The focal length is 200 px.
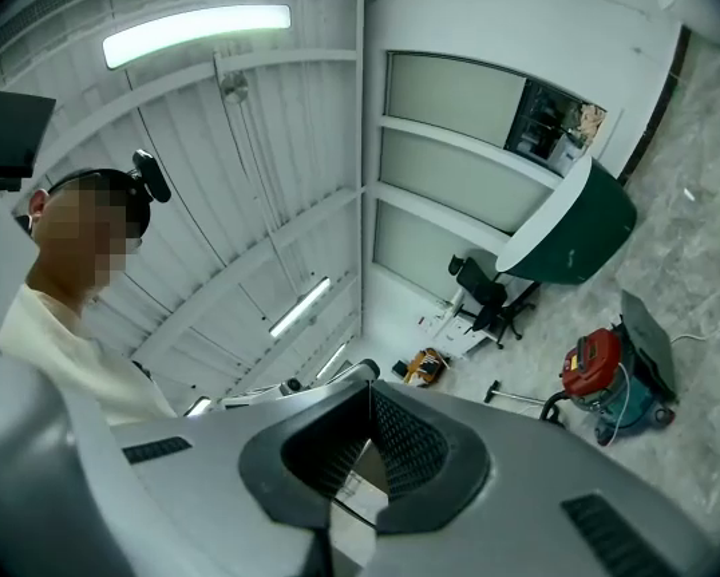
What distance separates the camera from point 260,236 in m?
2.08

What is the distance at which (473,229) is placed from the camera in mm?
2195

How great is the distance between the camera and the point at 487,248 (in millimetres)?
2215

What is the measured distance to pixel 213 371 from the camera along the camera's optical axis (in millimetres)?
2414

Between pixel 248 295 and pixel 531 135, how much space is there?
3.54m

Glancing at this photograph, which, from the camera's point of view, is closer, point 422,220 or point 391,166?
point 391,166

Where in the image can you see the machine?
[593, 359]

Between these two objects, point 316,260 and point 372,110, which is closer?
point 372,110

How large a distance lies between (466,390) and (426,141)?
3232mm

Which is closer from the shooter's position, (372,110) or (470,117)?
(470,117)

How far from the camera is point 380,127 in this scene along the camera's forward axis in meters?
2.11

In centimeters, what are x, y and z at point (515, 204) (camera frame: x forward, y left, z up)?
(177.4, -170.9, 92.5)

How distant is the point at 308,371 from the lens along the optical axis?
197.22 inches

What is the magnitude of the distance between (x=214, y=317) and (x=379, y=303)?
11.619 feet

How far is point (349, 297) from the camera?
498.6cm

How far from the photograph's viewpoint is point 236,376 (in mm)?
2884

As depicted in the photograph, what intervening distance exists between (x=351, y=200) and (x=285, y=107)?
4.849 ft

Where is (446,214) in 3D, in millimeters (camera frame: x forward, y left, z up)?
(2315, -1077, 923)
